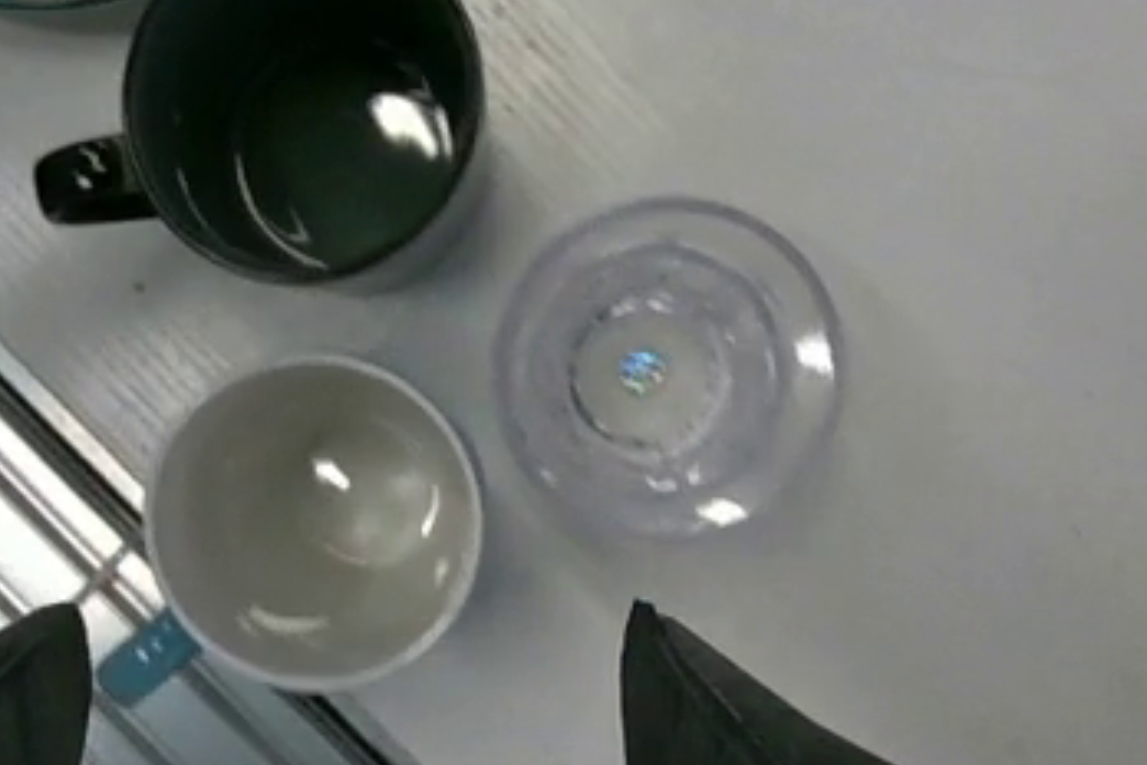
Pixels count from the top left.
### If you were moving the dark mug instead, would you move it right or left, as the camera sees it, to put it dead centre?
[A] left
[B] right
B

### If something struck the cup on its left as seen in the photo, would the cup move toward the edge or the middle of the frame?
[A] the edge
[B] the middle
B

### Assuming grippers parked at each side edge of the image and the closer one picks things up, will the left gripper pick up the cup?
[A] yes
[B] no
A

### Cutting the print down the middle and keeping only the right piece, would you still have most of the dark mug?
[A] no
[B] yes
A

